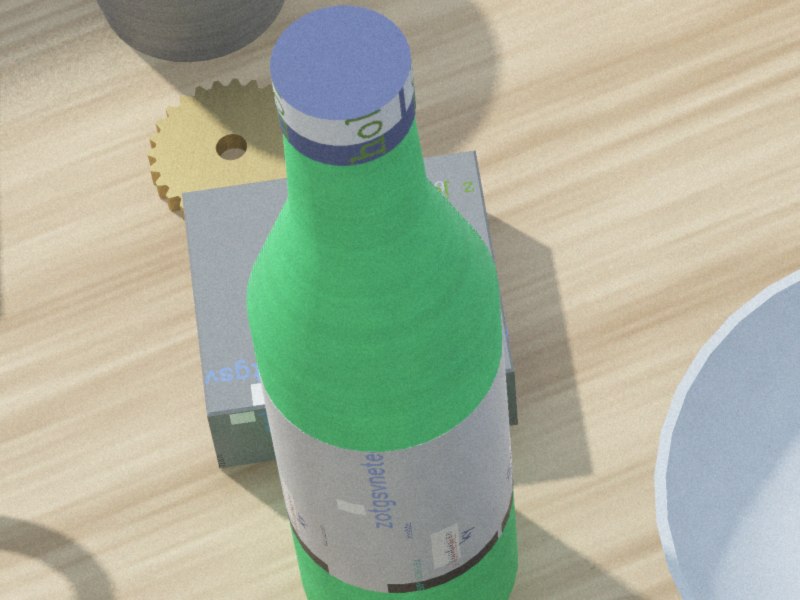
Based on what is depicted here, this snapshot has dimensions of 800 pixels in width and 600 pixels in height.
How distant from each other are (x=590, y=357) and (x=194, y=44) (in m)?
0.158

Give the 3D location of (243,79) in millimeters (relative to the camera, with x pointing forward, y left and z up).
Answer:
(947, 47, 67)

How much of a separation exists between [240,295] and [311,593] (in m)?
0.088

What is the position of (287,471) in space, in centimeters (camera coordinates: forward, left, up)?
(78.1, 2.8, -4.3)

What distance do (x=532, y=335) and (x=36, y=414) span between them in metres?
0.143

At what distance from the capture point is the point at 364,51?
0.663 metres

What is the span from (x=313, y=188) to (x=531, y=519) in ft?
0.681

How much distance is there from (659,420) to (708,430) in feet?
0.101

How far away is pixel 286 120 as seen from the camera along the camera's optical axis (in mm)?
664

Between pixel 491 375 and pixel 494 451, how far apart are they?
0.113ft

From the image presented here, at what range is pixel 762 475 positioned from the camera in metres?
0.854

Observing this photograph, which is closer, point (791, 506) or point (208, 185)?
point (791, 506)

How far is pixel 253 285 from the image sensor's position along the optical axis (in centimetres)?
73.6

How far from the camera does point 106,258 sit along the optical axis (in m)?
0.916

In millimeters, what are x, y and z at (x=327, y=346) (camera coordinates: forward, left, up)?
(716, 17, -11)

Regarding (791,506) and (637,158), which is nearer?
(791,506)

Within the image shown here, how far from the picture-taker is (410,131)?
67.5cm

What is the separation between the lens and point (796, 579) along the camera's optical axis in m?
0.842

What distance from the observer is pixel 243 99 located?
0.934 m

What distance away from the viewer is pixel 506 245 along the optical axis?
909mm

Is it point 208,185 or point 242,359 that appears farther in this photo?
point 208,185
